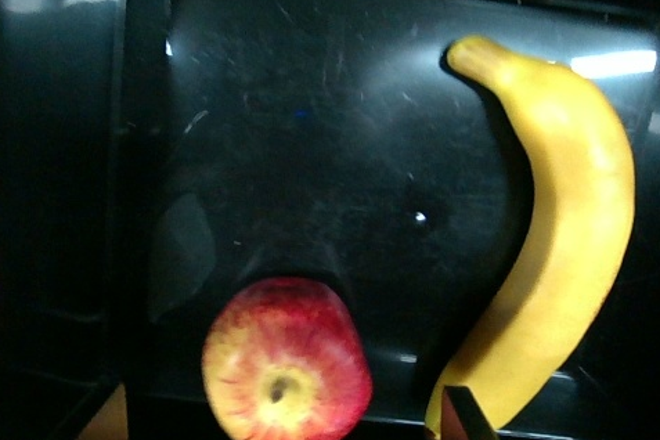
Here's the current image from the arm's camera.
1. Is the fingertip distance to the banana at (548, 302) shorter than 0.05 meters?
no
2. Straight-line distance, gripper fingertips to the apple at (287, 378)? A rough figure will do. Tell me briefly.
Distance from the claw tips to the apple at (287, 378) is estimated at 0.04 meters.
